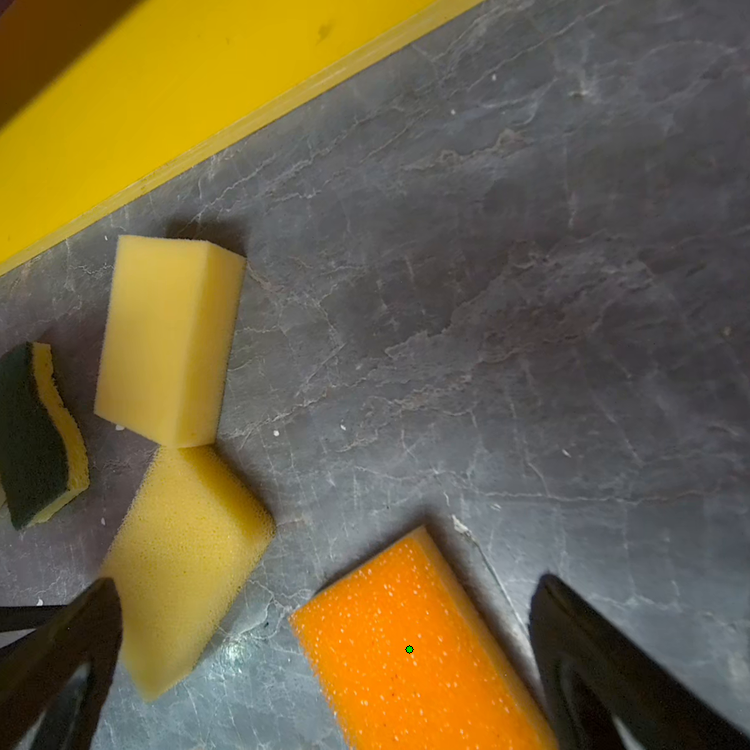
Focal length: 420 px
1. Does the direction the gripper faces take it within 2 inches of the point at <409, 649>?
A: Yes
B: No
B
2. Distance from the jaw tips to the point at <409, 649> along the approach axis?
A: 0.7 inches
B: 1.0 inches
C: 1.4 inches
C
